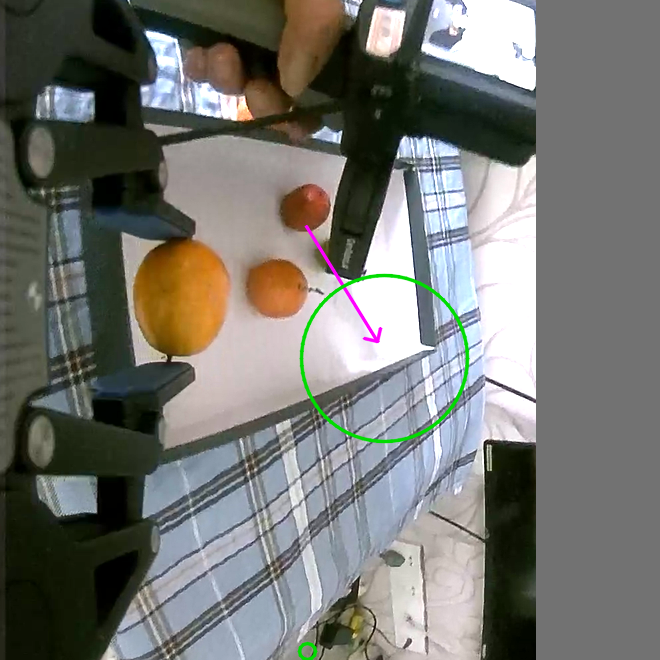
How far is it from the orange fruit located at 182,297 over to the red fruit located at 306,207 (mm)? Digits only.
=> 215
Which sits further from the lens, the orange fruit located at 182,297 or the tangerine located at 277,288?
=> tangerine
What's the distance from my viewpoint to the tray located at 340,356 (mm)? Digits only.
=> 394
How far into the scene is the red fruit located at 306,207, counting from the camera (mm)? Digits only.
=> 330
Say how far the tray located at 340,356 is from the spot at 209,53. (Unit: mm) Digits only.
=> 266
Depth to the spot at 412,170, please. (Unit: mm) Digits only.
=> 417
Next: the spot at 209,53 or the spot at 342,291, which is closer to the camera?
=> spot at 209,53
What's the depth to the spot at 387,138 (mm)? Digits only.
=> 177
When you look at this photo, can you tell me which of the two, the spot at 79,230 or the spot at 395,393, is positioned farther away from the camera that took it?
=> spot at 395,393
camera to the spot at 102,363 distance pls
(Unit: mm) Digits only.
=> 242
